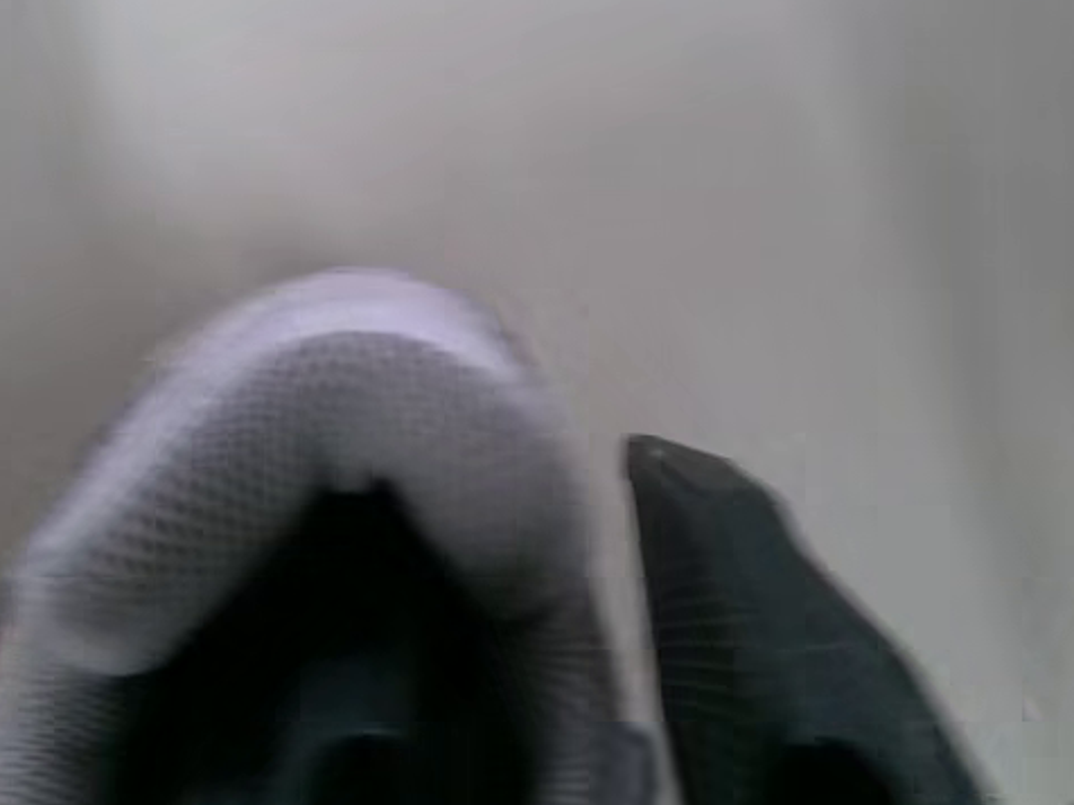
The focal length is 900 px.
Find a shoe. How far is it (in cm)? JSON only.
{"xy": [296, 688], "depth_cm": 5.8}
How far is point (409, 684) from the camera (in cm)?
6.0
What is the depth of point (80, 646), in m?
0.062
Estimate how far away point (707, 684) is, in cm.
6.6
